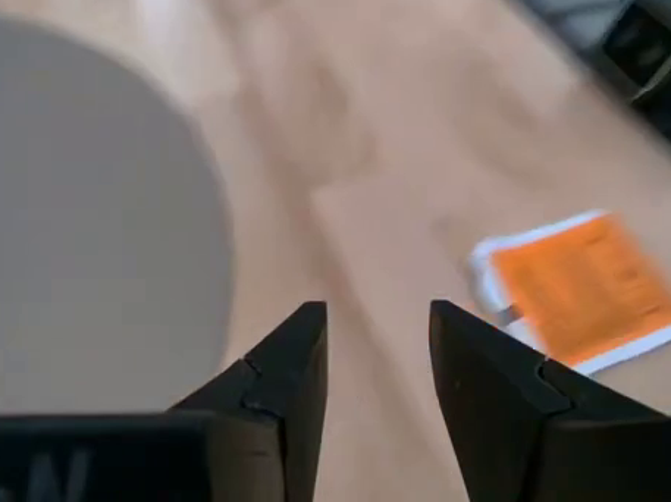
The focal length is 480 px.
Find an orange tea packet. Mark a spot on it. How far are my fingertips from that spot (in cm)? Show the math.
Where the fingertips would meet: at (381, 325), depth ≈ 11.0 cm
Orange tea packet: at (570, 279), depth ≈ 21.1 cm
Ahead = object depth - fingertip depth = 21.1 - 11.0 = 10.1 cm
Right of the fingertips ≈ 9.4 cm
Down from the fingertips ≈ -0.2 cm
Straight-line distance = √(ahead² + right² + down²) = √(10.1² + 9.4² + (-0.2)²) = 13.8 cm
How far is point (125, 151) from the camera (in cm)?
23.1
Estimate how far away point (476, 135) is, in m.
0.262
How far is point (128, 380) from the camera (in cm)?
17.0
